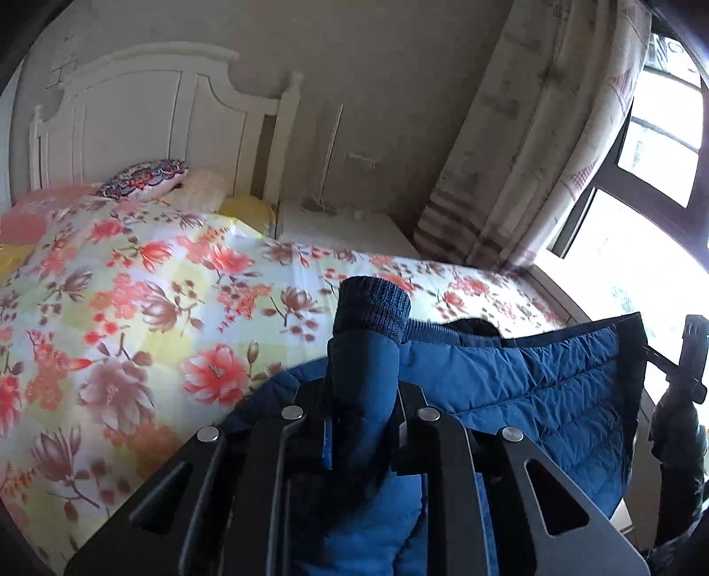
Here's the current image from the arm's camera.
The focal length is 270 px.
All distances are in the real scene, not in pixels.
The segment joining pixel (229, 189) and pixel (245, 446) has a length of 45.5 in.
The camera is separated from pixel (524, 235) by 25.9 in.
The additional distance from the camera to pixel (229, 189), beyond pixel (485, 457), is 36.7 in.
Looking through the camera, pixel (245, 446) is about 2.7 in away.
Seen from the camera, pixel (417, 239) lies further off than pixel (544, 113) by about 20.6 in.
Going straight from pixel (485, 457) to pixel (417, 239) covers 43.1 in.
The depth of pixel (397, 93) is 37.2 in.
